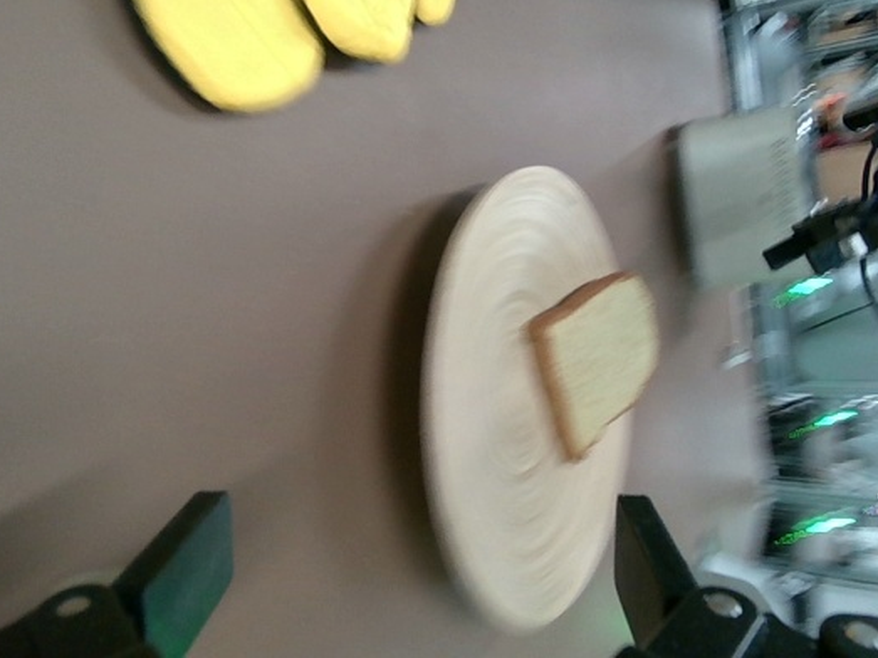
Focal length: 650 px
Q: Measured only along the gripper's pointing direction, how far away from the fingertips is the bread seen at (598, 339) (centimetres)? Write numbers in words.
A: Thirty-two centimetres
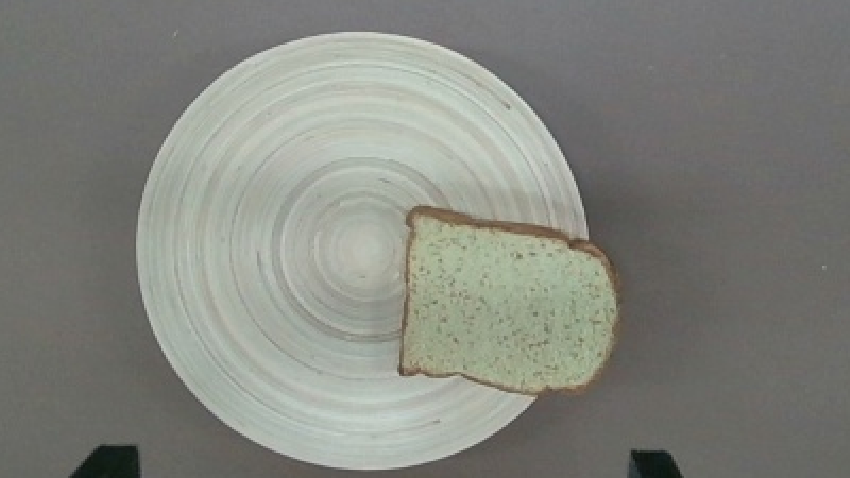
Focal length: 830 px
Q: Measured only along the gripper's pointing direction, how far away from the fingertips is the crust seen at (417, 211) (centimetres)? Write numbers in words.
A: Thirty-nine centimetres
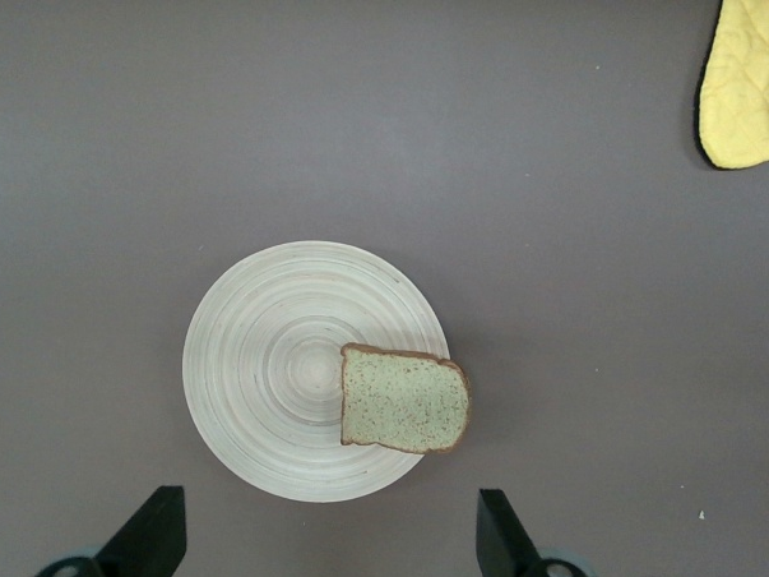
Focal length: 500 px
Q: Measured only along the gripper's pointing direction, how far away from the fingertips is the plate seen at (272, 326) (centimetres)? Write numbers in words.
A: Forty centimetres
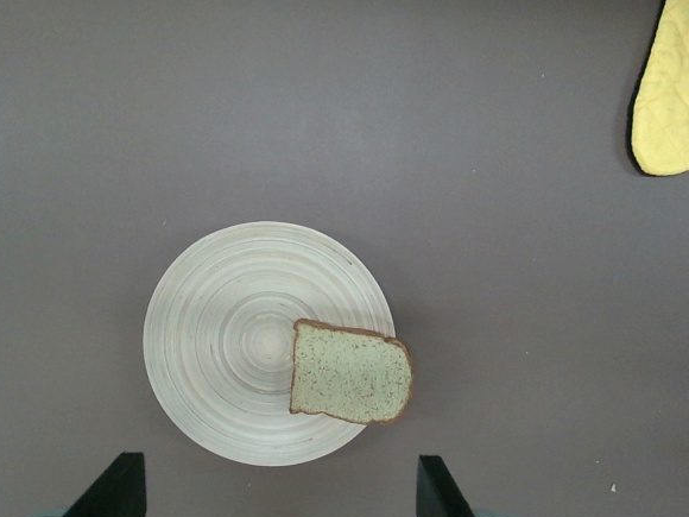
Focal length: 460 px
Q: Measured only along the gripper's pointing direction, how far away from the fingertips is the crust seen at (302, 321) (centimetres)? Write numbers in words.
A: Thirty-nine centimetres
